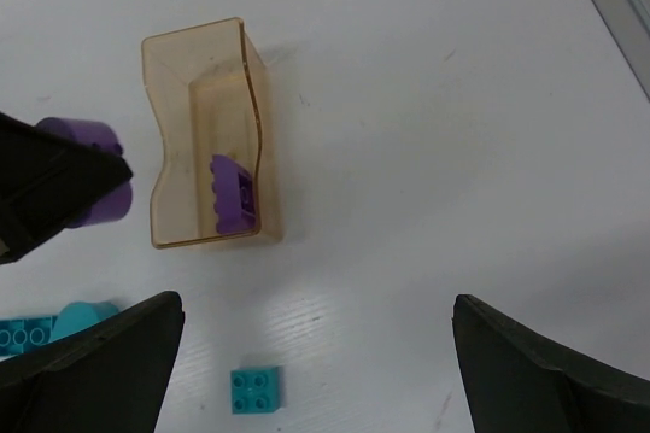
(1) Is the purple lego at (233, 181) left of the claw? Return a boolean.
Solution: true
(2) Would the fingertips overshoot the purple lego at (233, 181) if the gripper advanced 10 inches? Return a boolean.
Solution: true
